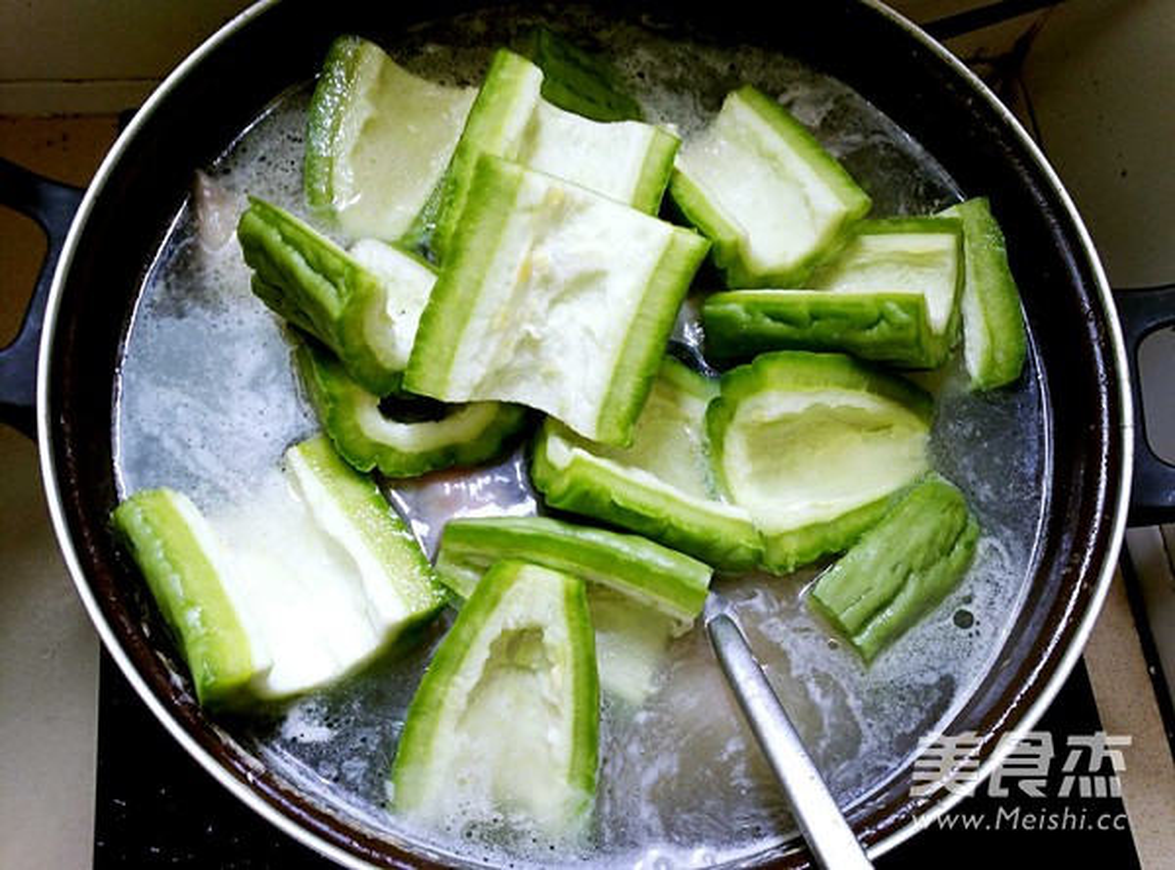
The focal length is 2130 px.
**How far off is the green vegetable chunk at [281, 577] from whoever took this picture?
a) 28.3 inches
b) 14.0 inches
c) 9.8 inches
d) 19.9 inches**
d)

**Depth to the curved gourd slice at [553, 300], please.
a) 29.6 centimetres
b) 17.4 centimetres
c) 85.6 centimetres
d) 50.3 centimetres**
d)

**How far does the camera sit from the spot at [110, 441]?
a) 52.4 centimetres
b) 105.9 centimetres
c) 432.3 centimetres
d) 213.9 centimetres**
a)

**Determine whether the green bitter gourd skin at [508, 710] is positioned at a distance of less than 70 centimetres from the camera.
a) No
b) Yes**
b)

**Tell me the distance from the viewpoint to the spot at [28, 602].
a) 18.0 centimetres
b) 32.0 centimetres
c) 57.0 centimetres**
c)

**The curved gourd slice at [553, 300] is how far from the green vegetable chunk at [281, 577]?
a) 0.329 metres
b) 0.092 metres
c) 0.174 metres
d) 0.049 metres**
b)

